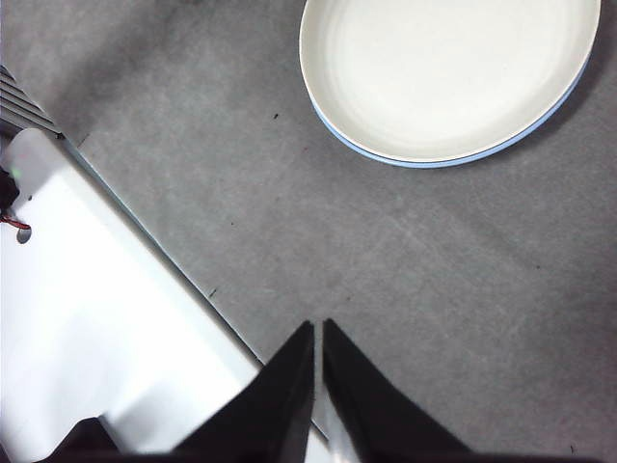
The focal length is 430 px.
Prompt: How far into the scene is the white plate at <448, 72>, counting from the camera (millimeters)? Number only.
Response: 321

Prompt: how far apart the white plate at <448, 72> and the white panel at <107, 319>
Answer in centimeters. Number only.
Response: 34.3

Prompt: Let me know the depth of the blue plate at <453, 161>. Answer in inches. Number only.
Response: 11.6

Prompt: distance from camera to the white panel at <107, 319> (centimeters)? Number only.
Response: 37.8

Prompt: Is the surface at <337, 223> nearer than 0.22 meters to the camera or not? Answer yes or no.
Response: no

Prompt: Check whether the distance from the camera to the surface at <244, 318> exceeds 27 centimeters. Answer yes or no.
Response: yes

